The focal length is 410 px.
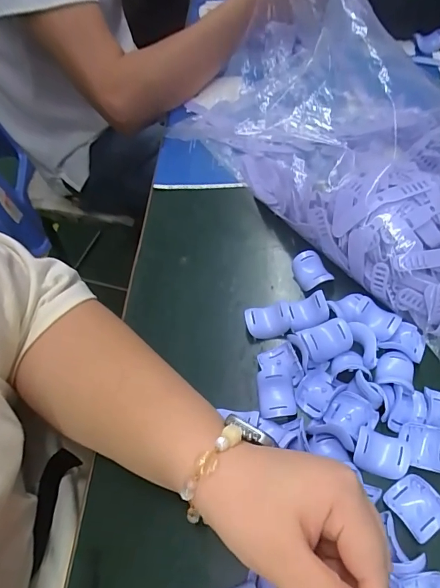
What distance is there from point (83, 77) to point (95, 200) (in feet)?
0.971

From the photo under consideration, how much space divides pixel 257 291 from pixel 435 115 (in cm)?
28.7

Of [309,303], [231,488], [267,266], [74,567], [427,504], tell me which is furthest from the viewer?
[267,266]

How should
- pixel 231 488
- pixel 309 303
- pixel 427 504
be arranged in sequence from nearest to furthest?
pixel 231 488 < pixel 427 504 < pixel 309 303

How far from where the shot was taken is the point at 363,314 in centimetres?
34.1

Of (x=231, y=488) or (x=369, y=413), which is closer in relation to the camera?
(x=231, y=488)

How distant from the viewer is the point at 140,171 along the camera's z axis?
753 mm

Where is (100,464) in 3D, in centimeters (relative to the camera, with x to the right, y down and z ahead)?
(-8.6, 12.6, 30.5)

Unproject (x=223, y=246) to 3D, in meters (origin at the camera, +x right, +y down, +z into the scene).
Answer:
(0.005, -0.049, 0.445)

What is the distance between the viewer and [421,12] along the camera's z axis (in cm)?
68.1

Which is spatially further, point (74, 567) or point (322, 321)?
point (322, 321)

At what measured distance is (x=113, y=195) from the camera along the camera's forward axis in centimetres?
76.8

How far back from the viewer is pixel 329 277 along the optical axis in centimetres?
36.9

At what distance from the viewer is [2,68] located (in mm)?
679

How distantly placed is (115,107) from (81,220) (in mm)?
436

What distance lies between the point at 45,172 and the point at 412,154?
66.9 cm

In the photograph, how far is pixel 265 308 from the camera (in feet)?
1.209

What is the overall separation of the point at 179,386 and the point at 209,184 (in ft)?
0.908

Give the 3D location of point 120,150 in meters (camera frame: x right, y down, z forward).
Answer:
(-0.171, -0.250, 0.773)

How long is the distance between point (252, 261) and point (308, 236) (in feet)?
0.200

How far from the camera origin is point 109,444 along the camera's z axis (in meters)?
0.288

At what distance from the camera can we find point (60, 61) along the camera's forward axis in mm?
560

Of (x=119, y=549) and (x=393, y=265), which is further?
(x=393, y=265)
